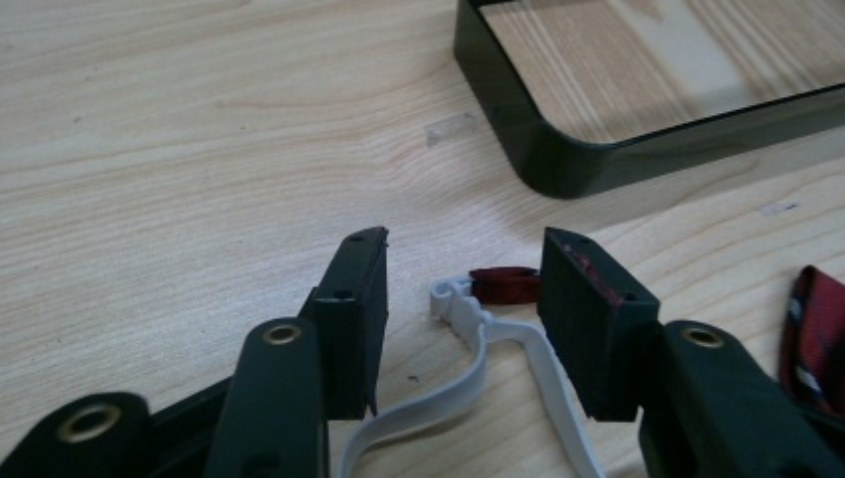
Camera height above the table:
5.0in.
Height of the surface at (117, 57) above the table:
0.0in.
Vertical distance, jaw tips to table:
1.0in.
